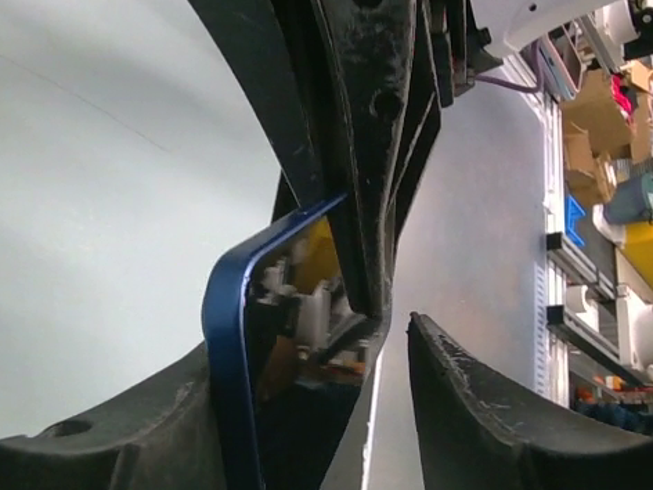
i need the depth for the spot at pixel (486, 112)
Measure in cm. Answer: 77.4 centimetres.
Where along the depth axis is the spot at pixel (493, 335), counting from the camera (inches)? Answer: 25.9 inches.
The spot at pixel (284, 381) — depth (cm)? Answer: 12.6 centimetres.
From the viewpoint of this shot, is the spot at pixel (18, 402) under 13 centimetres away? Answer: No.
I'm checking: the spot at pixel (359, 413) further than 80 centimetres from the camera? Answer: No.
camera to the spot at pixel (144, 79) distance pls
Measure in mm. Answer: 367 millimetres.
